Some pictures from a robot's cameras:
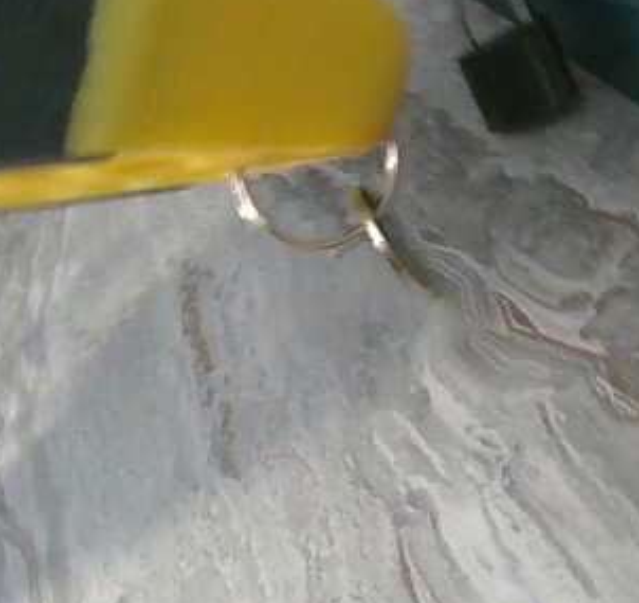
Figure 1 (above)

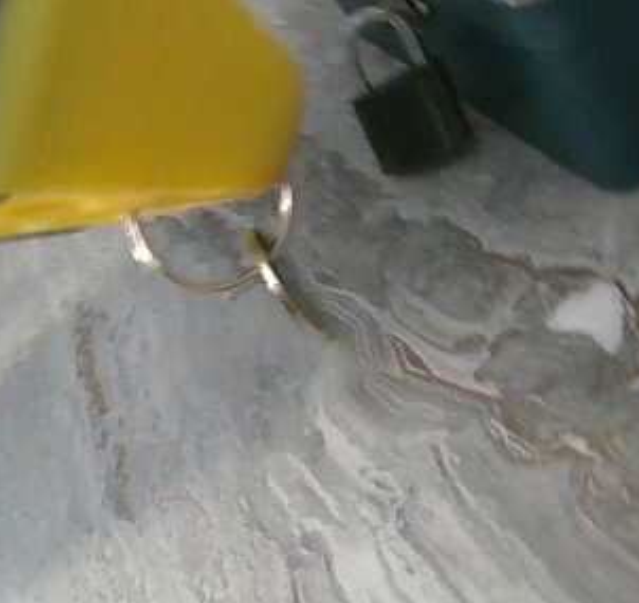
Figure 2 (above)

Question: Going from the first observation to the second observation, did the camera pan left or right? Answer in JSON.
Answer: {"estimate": "right"}

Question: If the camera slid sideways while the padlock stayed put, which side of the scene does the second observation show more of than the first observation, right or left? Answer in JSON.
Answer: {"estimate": "right"}

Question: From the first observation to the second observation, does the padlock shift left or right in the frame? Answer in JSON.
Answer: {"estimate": "left"}

